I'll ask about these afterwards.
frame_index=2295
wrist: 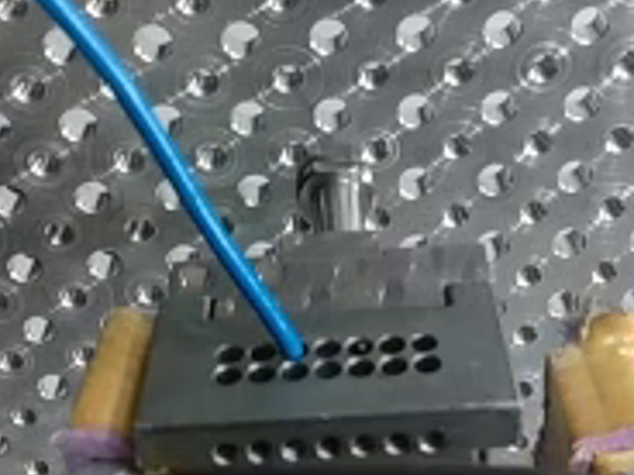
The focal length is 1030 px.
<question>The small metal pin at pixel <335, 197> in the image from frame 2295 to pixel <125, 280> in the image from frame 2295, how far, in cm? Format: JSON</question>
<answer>{"estimate_cm": 6.2}</answer>
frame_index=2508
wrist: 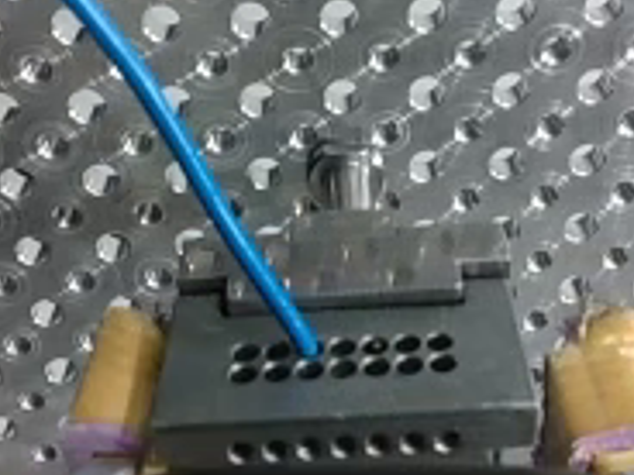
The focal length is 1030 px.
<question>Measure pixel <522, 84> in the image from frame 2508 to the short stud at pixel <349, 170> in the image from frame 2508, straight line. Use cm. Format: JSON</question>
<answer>{"estimate_cm": 4.5}</answer>
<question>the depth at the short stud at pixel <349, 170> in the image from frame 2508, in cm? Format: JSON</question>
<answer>{"estimate_cm": 24.7}</answer>
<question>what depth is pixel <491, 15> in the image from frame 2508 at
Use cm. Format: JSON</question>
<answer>{"estimate_cm": 23.1}</answer>
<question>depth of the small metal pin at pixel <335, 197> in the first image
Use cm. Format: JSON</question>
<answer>{"estimate_cm": 24.6}</answer>
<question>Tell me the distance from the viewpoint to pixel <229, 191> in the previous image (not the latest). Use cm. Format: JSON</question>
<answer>{"estimate_cm": 25.7}</answer>
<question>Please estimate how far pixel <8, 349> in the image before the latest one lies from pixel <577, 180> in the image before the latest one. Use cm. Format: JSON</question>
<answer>{"estimate_cm": 15.6}</answer>
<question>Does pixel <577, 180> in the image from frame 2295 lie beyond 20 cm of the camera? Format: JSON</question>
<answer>{"estimate": true}</answer>
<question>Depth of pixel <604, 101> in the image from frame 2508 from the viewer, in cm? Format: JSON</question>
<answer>{"estimate_cm": 24.3}</answer>
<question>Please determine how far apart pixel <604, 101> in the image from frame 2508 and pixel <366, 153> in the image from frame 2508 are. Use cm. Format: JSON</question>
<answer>{"estimate_cm": 5.8}</answer>
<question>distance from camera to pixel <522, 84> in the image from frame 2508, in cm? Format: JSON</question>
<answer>{"estimate_cm": 24.0}</answer>
